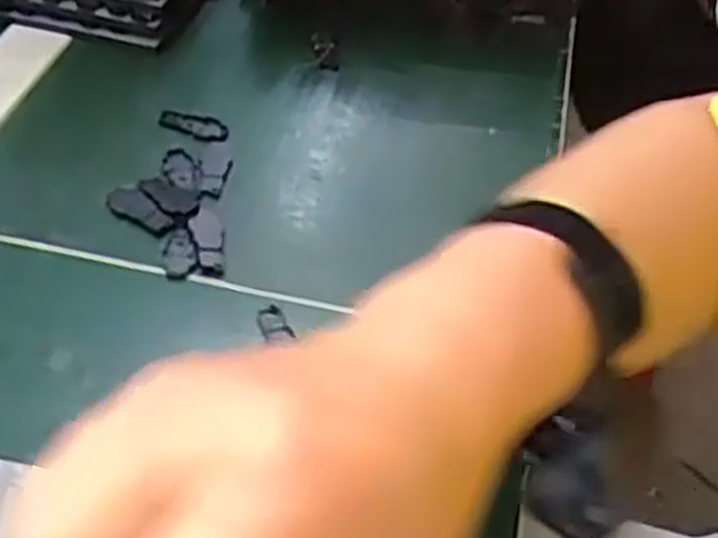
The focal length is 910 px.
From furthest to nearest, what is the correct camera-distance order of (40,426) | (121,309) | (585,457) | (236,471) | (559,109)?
(559,109), (121,309), (40,426), (585,457), (236,471)

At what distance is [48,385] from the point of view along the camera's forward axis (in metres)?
0.374

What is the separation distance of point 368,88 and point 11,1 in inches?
8.94

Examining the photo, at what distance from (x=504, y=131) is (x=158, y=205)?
195mm

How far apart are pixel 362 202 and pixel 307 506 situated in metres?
0.309

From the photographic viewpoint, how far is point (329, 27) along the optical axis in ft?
1.784

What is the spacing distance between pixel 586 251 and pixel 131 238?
23.5cm

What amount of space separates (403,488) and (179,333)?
22.2 centimetres

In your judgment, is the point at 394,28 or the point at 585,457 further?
the point at 394,28

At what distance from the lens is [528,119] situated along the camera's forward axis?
1.687 ft

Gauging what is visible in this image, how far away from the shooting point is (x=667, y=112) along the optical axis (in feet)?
1.148

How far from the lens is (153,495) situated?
0.592 ft

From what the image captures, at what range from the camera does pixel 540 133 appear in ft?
1.662

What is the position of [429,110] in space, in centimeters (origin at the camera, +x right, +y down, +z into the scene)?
(3.9, -8.9, 50.4)

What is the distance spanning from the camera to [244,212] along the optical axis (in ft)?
1.450

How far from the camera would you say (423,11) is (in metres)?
0.546

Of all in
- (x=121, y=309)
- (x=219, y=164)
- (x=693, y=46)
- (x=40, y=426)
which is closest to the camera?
(x=40, y=426)

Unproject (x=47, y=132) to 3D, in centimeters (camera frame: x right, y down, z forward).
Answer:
(-16.9, -7.4, 49.0)

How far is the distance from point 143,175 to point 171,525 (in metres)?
0.310

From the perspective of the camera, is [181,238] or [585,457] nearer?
[585,457]

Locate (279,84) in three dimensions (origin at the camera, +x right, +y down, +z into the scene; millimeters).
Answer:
(-46, -108, 528)

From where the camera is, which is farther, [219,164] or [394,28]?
[394,28]

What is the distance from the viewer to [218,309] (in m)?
0.406
